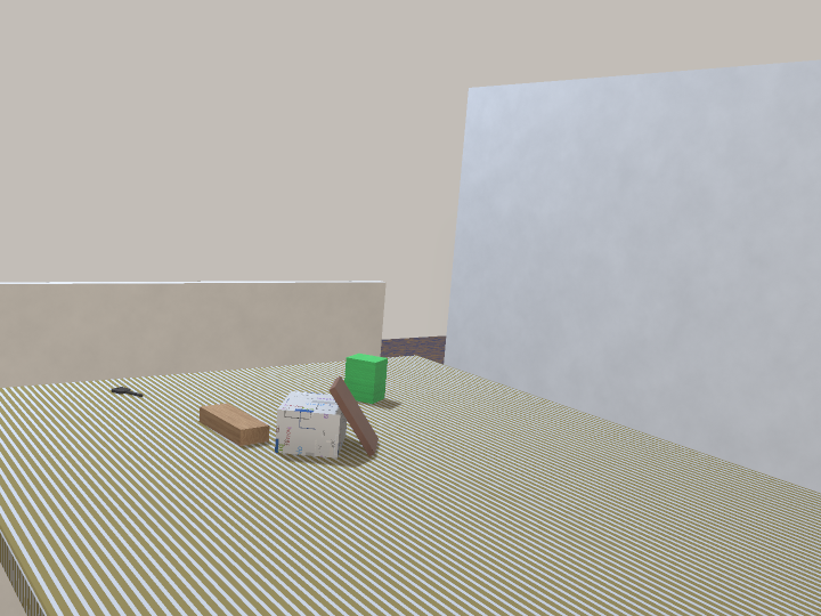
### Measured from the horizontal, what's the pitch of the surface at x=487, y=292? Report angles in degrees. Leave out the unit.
90

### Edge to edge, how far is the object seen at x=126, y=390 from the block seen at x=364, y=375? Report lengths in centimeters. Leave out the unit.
27.5

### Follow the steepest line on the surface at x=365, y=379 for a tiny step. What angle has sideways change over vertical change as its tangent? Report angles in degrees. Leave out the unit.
0

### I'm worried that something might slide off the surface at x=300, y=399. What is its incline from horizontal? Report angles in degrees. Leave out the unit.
0

